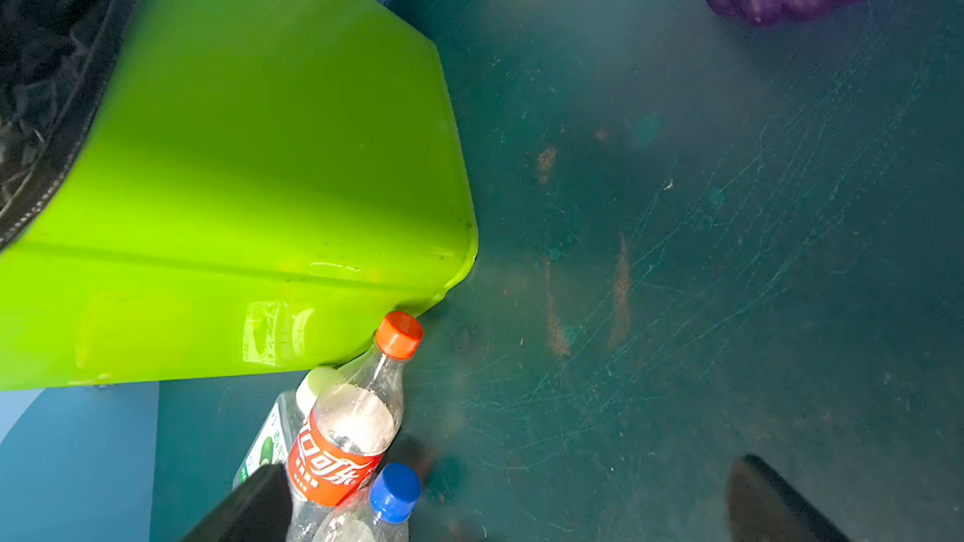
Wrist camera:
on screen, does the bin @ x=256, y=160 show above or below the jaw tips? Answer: above
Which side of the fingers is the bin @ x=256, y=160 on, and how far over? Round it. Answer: 11 cm left
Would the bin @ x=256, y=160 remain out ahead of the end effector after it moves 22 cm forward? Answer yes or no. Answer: no
